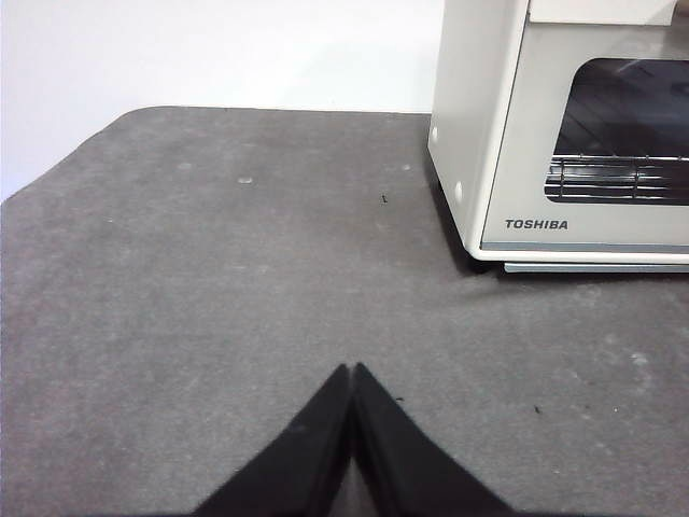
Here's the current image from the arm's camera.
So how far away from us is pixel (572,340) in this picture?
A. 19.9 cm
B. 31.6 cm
B
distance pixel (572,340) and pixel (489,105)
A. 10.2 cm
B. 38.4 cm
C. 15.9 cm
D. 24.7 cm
C
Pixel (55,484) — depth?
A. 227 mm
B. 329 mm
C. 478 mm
A
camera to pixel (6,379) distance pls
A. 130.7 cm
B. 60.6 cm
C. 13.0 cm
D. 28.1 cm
D
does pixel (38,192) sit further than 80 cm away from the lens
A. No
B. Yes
A
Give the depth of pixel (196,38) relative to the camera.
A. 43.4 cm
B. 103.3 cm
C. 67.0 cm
C
